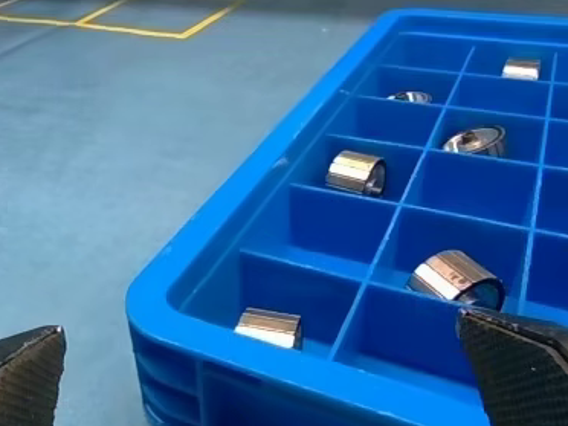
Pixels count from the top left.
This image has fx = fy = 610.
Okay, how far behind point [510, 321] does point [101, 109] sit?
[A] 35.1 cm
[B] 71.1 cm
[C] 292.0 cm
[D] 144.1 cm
A

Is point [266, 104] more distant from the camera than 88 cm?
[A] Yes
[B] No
B

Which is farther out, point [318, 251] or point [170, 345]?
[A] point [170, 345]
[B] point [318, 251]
B

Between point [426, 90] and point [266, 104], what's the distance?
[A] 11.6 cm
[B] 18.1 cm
A

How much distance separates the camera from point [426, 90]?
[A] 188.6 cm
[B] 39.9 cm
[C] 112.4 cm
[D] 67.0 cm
B

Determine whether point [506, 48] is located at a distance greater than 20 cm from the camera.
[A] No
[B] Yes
B

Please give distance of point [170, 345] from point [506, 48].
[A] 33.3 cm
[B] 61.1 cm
A

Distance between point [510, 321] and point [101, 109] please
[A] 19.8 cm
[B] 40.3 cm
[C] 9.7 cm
B

